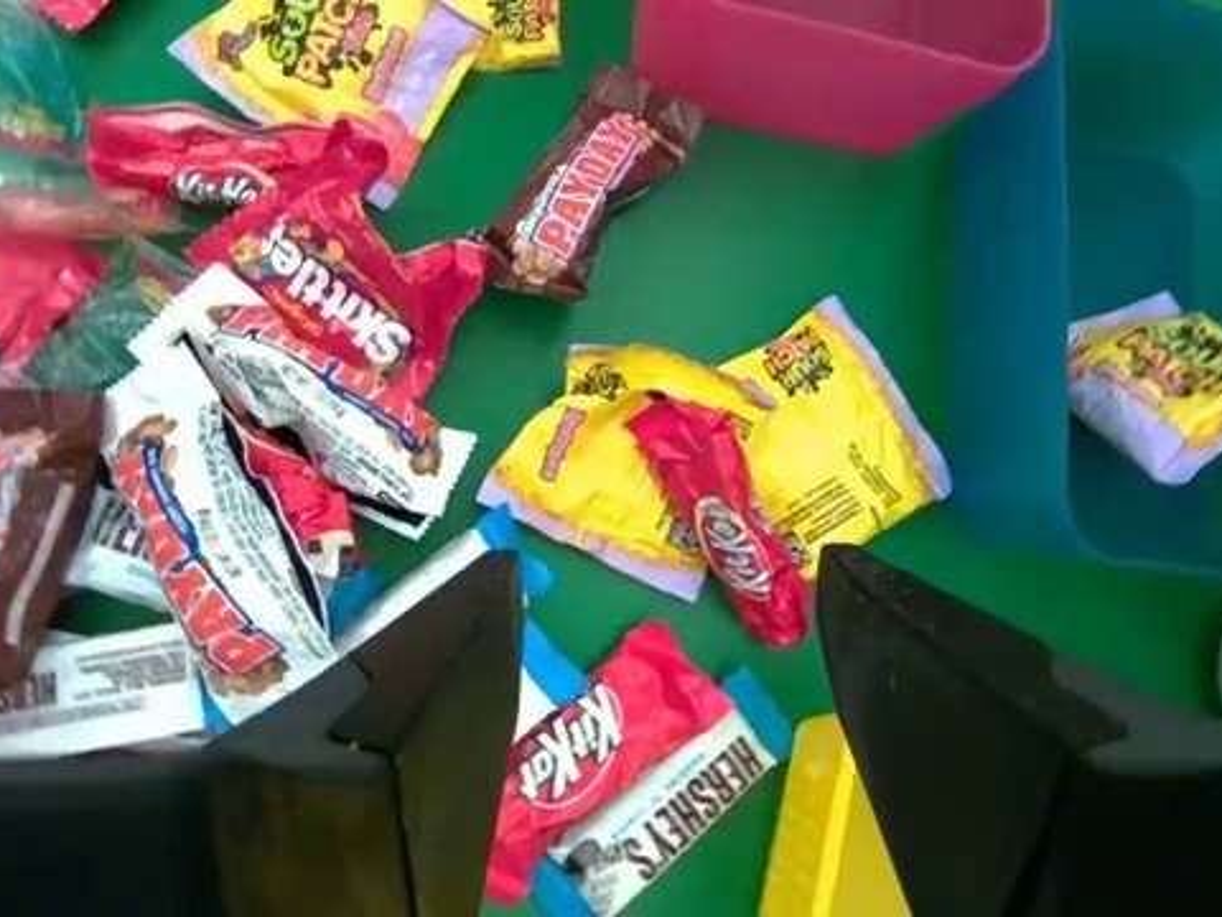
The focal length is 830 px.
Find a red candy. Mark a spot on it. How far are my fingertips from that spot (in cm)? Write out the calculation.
Where the fingertips would meet: at (664, 599), depth ≈ 10.9 cm
Red candy: at (681, 431), depth ≈ 25.3 cm
Ahead = object depth − fingertip depth = 25.3 − 10.9 = 14.4 cm
Right of the fingertips ≈ 1.9 cm
Down from the fingertips ≈ -2.7 cm
Distance = √(ahead² + right² + down²) = √(14.4² + 1.9² + (-2.7)²) = 14.8 cm
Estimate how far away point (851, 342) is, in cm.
28.7
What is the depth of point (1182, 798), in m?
0.05
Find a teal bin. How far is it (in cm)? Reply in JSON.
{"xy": [1179, 164], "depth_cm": 33.1}
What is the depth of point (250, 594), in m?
0.22
